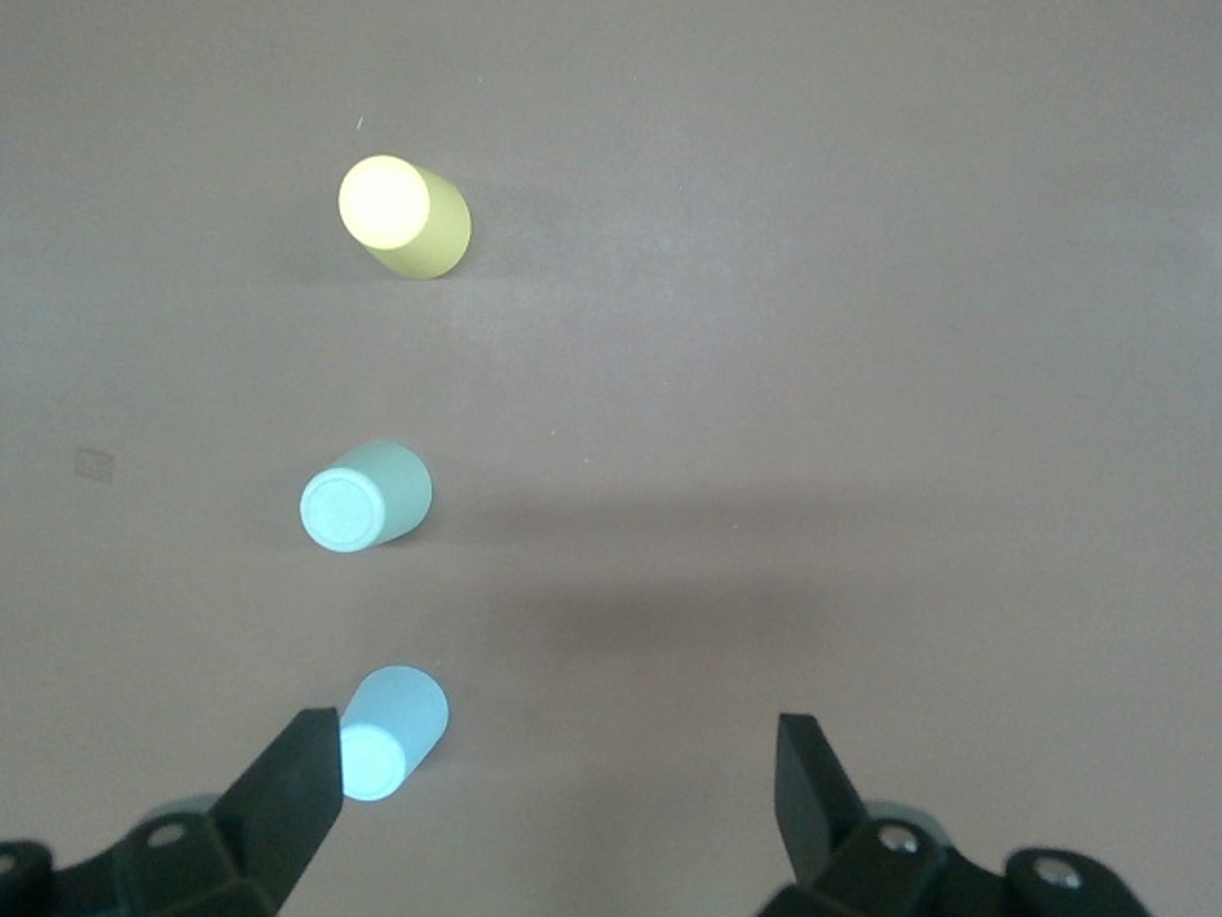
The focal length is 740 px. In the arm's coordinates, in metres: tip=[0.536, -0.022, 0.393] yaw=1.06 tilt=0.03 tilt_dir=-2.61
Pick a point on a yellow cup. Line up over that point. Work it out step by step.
Yellow cup: pixel (401, 209)
Going straight down, the gripper lands at: (609, 487)
Error right in the image ~ -0.122 m
Error up in the image ~ 0.185 m
Image right, in the arm's axes = (cos(yaw), sin(yaw)) = (cos(1.06), sin(1.06)) = (0.489, 0.872)
Image up, in the arm's axes = (-sin(yaw), cos(yaw)) = (-0.872, 0.489)
Move = error right * image right + error up * image up = -0.122 * (0.489, 0.872) + 0.185 * (-0.872, 0.489) = (-0.221, -0.016) m
New position = tip + move = (0.536, -0.022) + (-0.221, -0.016) = (0.315, -0.038) m
Distance to move = sqrt((-0.221)**2 + (-0.016)**2) = 0.222 m
Already lined up (within 0.02 m)? 0.222 >= 0.02, so no
